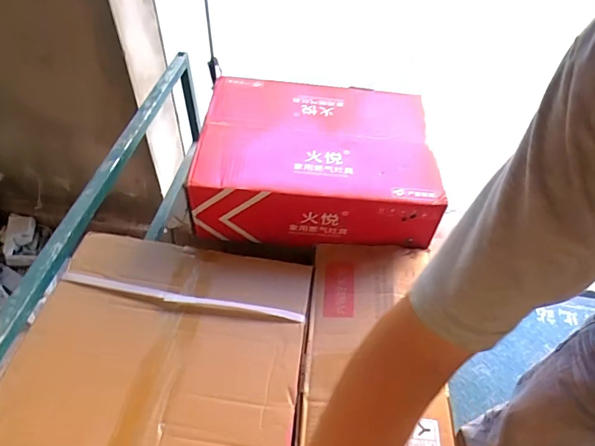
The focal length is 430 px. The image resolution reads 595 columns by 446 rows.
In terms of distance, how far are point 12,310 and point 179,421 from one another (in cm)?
27.5

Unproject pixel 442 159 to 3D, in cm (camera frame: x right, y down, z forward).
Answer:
(31.7, -13.8, 92.1)

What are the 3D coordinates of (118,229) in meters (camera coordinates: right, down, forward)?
(-0.759, 0.026, 1.854)

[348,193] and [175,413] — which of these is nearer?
[175,413]

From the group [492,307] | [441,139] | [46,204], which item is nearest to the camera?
[492,307]

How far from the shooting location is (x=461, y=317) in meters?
0.28

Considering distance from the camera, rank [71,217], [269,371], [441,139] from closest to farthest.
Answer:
[269,371]
[71,217]
[441,139]

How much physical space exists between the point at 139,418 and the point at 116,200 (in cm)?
136.5

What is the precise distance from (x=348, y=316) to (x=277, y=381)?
0.14m

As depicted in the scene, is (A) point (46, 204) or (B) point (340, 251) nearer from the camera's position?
(B) point (340, 251)

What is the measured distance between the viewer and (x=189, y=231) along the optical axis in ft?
2.54

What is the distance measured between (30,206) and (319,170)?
1.63 metres

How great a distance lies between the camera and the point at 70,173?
180.0 centimetres

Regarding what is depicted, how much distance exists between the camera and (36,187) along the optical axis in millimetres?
1859

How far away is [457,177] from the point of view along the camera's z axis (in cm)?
93.4

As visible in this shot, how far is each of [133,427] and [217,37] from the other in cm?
79.8

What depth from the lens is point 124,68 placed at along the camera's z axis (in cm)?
134.4

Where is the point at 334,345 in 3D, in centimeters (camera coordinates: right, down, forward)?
(5.4, 17.7, 61.5)

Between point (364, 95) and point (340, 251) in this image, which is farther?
point (364, 95)

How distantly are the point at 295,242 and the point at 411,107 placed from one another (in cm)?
36.8

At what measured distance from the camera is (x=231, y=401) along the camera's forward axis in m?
0.56

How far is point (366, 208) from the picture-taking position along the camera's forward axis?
67.2 centimetres

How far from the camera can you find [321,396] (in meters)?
0.57
